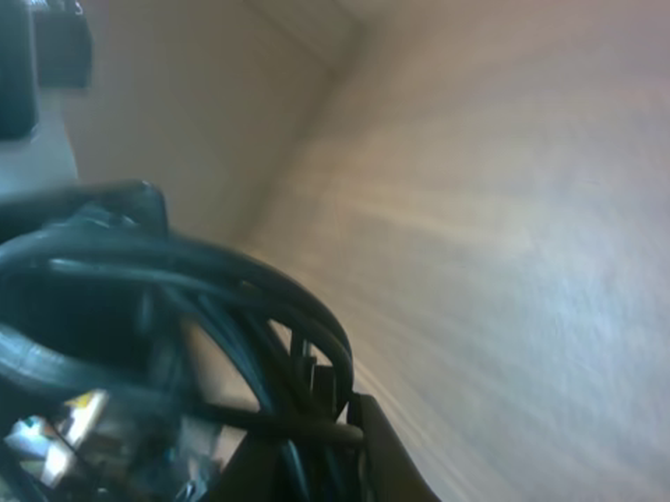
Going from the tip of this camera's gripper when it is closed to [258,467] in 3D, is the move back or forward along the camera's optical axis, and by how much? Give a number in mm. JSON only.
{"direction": "back", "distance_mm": 33}

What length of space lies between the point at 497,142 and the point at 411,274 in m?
0.139

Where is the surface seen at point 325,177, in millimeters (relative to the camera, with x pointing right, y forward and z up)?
(-14, 686, 111)

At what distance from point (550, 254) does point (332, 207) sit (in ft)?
1.149

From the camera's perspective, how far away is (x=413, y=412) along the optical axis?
33.8 cm

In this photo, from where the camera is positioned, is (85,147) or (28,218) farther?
(85,147)

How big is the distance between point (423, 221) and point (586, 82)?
172 millimetres

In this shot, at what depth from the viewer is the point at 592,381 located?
0.247 metres

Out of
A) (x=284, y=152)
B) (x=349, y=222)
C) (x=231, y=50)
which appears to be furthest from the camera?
(x=284, y=152)

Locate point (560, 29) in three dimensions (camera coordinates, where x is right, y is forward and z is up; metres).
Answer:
(0.199, 0.400, 0.196)

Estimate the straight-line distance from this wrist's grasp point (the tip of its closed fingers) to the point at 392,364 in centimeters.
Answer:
29.6

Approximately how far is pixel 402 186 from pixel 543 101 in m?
0.164

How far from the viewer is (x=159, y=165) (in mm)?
818

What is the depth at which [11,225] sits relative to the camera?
0.400ft

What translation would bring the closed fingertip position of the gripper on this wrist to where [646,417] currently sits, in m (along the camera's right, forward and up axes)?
(0.152, 0.124, -0.046)

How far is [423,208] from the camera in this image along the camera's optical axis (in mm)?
445

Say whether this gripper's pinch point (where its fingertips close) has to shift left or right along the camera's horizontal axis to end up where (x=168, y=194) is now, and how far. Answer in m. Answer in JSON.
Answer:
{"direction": "left", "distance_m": 0.309}

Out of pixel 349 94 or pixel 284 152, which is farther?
pixel 284 152

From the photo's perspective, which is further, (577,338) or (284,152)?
(284,152)

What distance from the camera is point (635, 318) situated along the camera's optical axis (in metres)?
0.244

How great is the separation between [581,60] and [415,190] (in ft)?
0.598

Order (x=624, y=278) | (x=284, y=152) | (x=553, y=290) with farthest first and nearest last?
(x=284, y=152)
(x=553, y=290)
(x=624, y=278)

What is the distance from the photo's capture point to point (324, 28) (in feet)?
2.851

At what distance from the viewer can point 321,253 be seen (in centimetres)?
58.2

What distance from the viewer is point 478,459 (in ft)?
0.917

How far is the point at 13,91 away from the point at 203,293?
0.088 m

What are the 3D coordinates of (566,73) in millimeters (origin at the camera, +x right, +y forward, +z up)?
(189, 371, 146)
